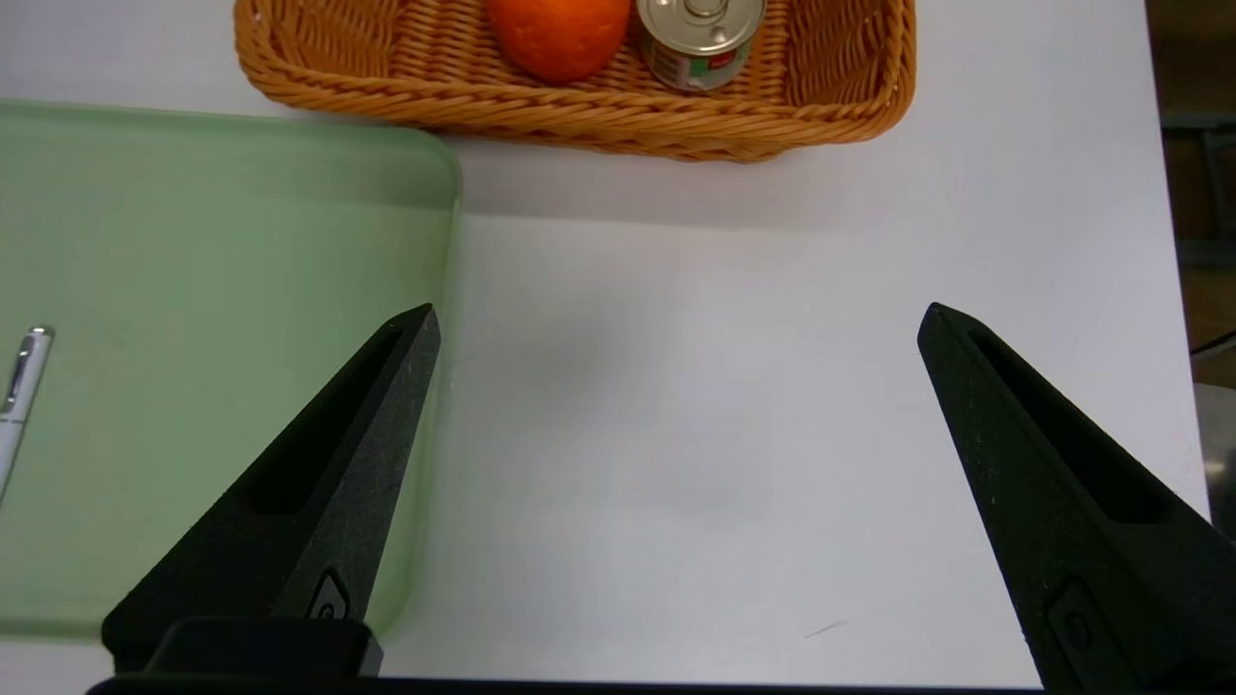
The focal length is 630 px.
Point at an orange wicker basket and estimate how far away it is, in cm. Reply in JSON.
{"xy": [397, 61], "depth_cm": 35.3}
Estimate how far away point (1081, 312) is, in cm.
36.5
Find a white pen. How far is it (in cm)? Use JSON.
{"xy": [36, 344], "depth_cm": 31.7}
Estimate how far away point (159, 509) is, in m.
0.306
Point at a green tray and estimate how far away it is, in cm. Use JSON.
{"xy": [220, 242], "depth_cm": 34.3}
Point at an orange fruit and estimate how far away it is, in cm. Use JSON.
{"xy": [560, 35], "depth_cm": 30.5}
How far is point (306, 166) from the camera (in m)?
0.359
